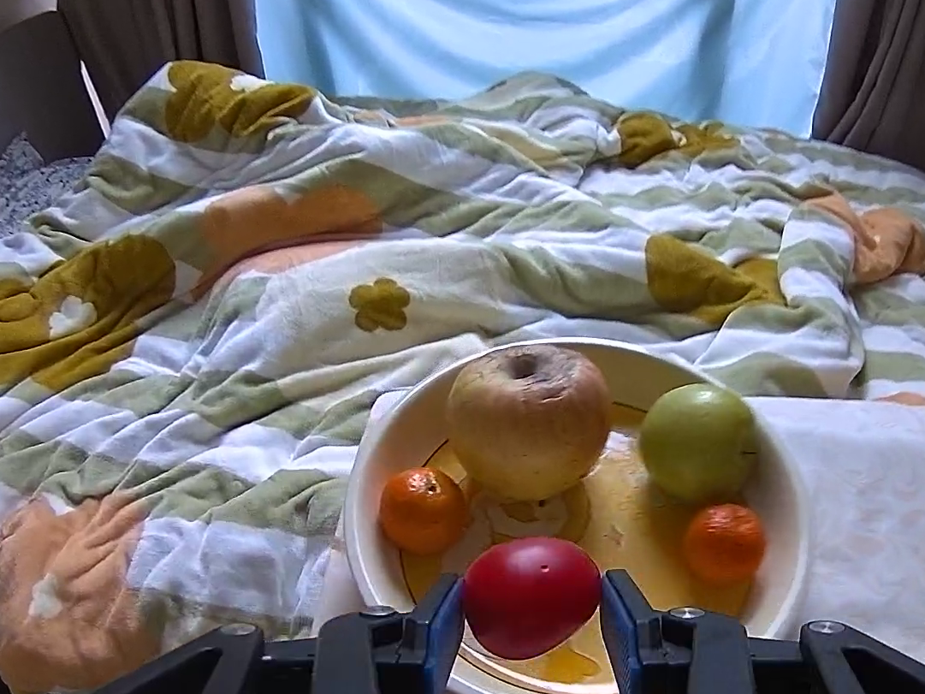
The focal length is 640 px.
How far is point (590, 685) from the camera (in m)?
0.229
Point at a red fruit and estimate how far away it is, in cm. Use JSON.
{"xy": [532, 596], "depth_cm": 13.5}
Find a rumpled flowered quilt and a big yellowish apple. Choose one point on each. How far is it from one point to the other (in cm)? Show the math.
Rumpled flowered quilt: at (235, 290), depth ≈ 66.0 cm
Big yellowish apple: at (528, 423), depth ≈ 24.9 cm
Offset across the image ≈ 37.8 cm
Depth offset = 66.0 - 24.9 = 41.1 cm
Total distance = √(offset across the image² + depth offset²) = √(37.8² + 41.1²) = 55.8 cm
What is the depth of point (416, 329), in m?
0.645
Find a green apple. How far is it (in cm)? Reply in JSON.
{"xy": [697, 442], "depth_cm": 26.3}
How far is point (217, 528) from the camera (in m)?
0.477
